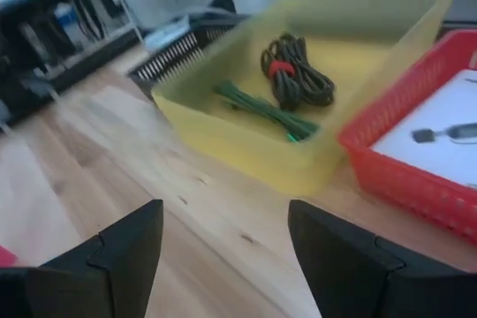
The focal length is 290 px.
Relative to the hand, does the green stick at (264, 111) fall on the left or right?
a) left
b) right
b) right
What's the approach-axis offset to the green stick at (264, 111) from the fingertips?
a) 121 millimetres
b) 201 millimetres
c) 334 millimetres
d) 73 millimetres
b) 201 millimetres
